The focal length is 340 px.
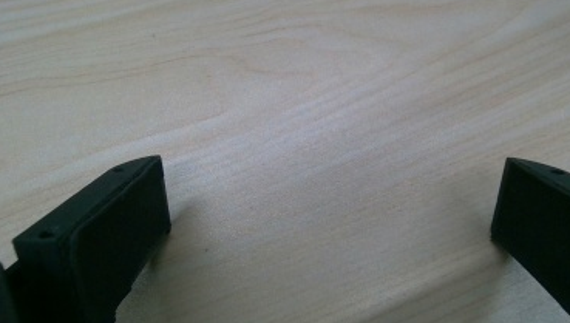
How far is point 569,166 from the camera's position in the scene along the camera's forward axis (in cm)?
10.6

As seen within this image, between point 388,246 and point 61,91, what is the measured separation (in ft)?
0.415

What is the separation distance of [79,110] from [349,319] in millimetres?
114

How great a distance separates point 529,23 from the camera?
13.1 cm

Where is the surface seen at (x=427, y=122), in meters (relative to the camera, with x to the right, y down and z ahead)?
(0.049, -0.013, 0.114)

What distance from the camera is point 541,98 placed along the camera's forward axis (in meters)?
0.116

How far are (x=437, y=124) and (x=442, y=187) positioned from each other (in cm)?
2.3

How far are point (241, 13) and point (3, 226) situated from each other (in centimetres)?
11.1

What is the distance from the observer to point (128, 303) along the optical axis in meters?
0.096

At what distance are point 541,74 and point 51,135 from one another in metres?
0.178

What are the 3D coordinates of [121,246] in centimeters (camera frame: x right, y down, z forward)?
(-3.3, 1.7, 7.0)

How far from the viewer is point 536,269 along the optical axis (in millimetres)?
70

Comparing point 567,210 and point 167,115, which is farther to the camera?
point 167,115

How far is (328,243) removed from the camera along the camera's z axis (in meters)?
0.100

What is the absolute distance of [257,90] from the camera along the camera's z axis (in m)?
0.122

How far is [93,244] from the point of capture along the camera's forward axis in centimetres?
6.2

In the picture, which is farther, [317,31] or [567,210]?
[317,31]

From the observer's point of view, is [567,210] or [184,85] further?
[184,85]

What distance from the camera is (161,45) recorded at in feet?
0.436

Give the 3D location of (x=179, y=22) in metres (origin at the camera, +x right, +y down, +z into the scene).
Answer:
(-0.043, -0.057, 0.137)

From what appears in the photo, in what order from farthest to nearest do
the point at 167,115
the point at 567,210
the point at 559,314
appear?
1. the point at 167,115
2. the point at 559,314
3. the point at 567,210

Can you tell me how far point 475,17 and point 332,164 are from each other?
0.296 ft

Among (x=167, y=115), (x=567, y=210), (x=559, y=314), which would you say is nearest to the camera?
(x=567, y=210)
